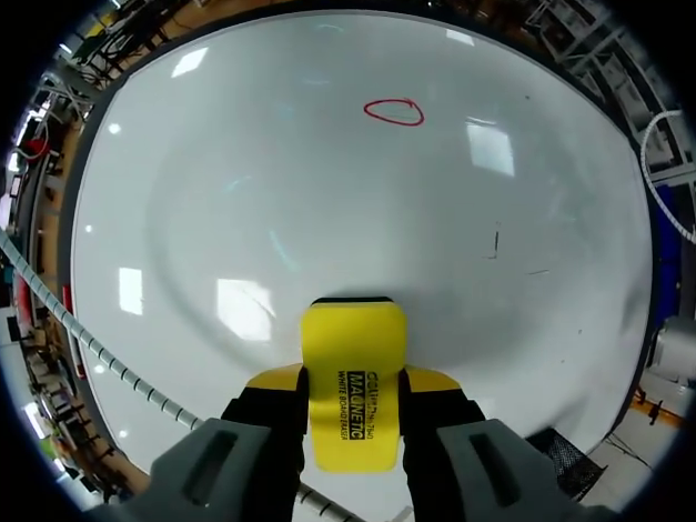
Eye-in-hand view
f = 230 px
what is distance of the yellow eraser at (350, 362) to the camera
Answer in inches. Looks like 3.8in.
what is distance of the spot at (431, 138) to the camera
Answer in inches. Looks like 5.1in.
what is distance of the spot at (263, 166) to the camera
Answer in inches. Looks like 5.1in.
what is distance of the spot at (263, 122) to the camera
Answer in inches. Looks like 5.2in.
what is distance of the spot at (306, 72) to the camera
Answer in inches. Looks like 5.2in.
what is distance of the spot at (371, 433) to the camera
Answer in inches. Looks like 3.6in.
